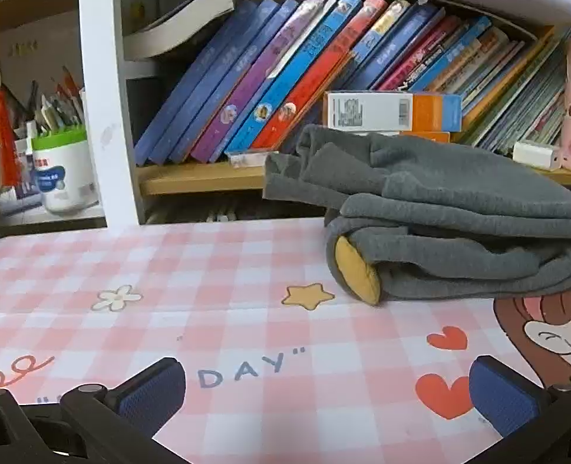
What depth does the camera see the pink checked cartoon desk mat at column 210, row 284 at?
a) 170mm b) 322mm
b

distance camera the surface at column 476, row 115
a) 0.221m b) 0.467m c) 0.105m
b

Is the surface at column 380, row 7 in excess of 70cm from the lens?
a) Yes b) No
b

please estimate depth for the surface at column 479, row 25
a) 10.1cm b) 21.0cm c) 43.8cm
c

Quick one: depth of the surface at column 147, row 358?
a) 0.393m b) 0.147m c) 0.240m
c

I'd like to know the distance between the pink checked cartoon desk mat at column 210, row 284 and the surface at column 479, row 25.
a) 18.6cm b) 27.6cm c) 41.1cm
c

